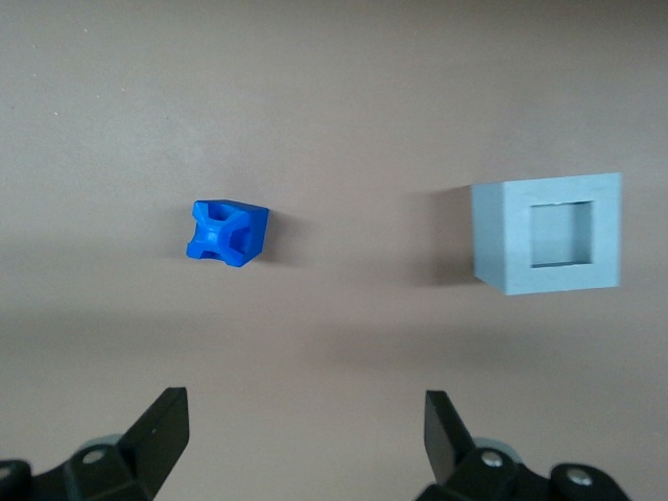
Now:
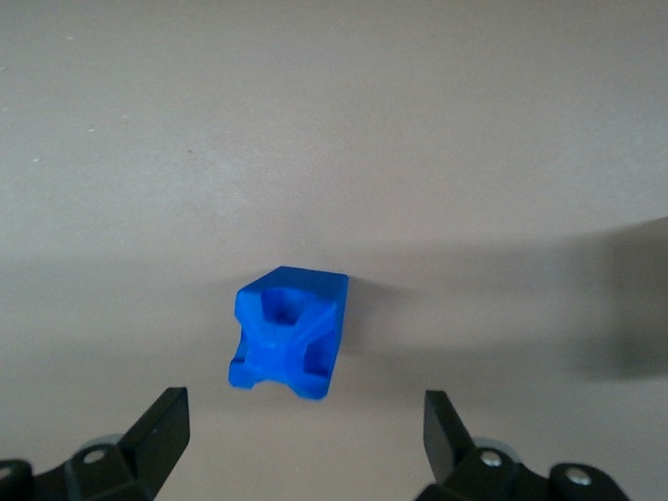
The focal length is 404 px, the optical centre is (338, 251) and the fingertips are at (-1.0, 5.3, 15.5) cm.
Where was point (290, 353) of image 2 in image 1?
[222, 236]
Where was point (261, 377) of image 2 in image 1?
[205, 248]
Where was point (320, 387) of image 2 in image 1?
[240, 259]
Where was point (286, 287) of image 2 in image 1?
[224, 204]
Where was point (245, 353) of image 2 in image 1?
[197, 236]
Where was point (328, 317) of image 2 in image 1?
[246, 217]
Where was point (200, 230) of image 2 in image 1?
[171, 171]
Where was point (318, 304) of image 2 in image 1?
[241, 212]
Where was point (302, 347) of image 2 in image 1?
[229, 232]
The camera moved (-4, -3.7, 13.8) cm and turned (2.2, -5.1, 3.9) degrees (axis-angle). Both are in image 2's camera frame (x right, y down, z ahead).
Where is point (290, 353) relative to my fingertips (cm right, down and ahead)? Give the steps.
Same point in image 1: (222, 236)
Lens distortion: small
Corrected for the turn = (222, 236) rotated by (-2.2, 5.1, -3.9) degrees = (260, 258)
Shift in y = 258 - 353 = -95 px
Pixels from centre = 258 - 251 = 7 px
Depth = (focal length · move down - pixels from centre · move ahead) / shift = (404 · (-3.7) - 7 · 13.8) / (-95) = (-1494.8 - 96.6) / (-95) = -1591.4 / (-95) = 16.8 cm
Right of the camera = (x - centre x) · depth / focal length = (290 - 338) · 16.8 / 404 = -2.0 cm
Down from the camera = (y - centre y) · depth / focal length = (353 - 251) · 16.8 / 404 = 4.2 cm
Offset = (right, down, depth) - fingertips = (-2.0, 4.2, 16.8) - (-1.0, 5.3, 15.5) = (-1.0, -1.1, 1.3) cm
Is that point where the fingertips would close? maybe
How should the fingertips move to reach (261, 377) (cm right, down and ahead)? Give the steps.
Same point in image 1: (205, 248)
Lens distortion: small
Corrected for the turn = (205, 248) rotated by (-2.2, 5.1, -3.9) degrees = (244, 271)
Shift in y = 271 - 377 = -106 px
Pixels from centre = 271 - 251 = 20 px
Depth = (focal length · move down - pixels from centre · move ahead) / shift = (404 · (-3.7) - 20 · 13.8) / (-106) = (-1494.8 - 276) / (-106) = -1770.8 / (-106) = 16.7 cm
Right of the camera = (x - centre x) · depth / focal length = (261 - 338) · 16.7 / 404 = -3.2 cm
Down from the camera = (y - centre y) · depth / focal length = (377 - 251) · 16.7 / 404 = 5.2 cm
Offset = (right, down, depth) - fingertips = (-3.2, 5.2, 16.7) - (-1.0, 5.3, 15.5) = (-2.2, -0.1, 1.2) cm
Is that point where the fingertips would close? maybe
